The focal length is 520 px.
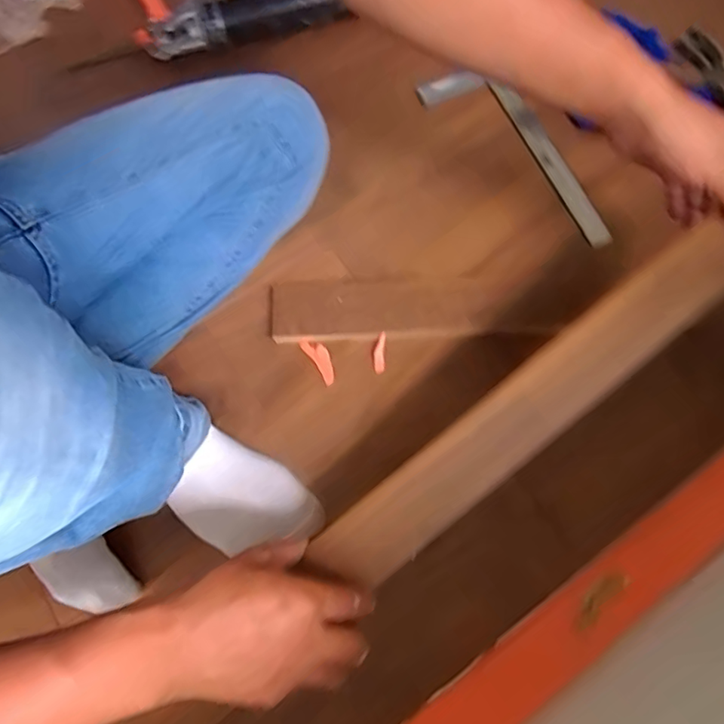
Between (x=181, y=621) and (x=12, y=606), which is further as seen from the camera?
(x=12, y=606)

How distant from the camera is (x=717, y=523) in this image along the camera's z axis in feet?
1.865

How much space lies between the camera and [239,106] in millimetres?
503

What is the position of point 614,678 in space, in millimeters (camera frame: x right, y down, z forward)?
(323, 406, 652)

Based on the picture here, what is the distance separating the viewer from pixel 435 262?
0.625 m

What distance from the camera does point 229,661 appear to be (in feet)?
1.049

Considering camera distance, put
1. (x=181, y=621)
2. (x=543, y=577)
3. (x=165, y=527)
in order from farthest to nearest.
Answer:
1. (x=165, y=527)
2. (x=543, y=577)
3. (x=181, y=621)

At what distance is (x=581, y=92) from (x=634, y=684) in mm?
680

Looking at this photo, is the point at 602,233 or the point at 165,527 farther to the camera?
the point at 602,233

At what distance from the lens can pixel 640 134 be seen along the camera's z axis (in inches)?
15.11

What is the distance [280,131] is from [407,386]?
0.970ft

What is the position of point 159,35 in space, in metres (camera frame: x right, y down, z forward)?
(-0.273, -0.441, 0.710)

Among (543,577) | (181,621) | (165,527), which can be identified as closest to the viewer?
(181,621)

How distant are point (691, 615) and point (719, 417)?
0.866ft

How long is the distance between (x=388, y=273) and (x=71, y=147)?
335 mm

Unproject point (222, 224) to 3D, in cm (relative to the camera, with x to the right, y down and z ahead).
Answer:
(-14.0, -13.8, 52.4)

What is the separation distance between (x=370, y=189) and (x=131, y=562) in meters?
0.504

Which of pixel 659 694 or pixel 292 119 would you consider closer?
pixel 292 119

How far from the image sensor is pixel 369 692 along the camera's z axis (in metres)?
0.469

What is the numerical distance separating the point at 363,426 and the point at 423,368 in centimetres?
9.7

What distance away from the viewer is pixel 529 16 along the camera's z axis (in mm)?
353

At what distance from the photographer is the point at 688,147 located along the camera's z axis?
0.378 metres

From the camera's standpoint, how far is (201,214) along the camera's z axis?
513 millimetres
